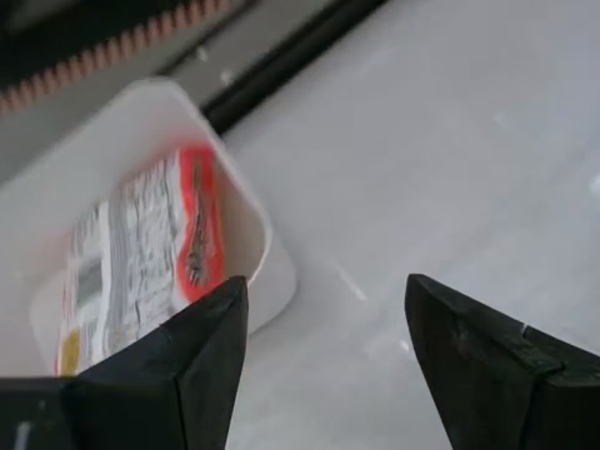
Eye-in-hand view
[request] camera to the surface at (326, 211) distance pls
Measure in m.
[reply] 0.257
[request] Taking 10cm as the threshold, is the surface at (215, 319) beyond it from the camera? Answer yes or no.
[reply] No.
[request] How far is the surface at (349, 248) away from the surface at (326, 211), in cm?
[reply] 2.8
